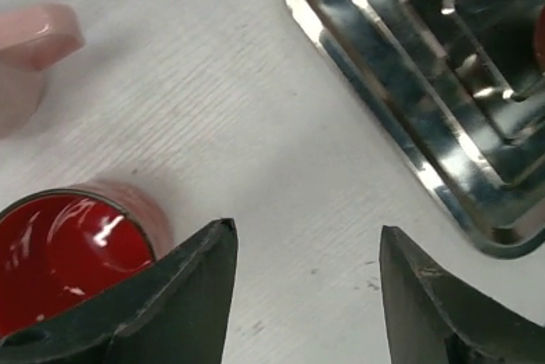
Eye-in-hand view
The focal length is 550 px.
Operator: Say the red cup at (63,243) is blown rightward. Does it drift toward the middle or the edge of the image?
Robot: the middle
Operator: After exchanging the two side halves of this picture, would the left half contain the red cup?
Robot: no
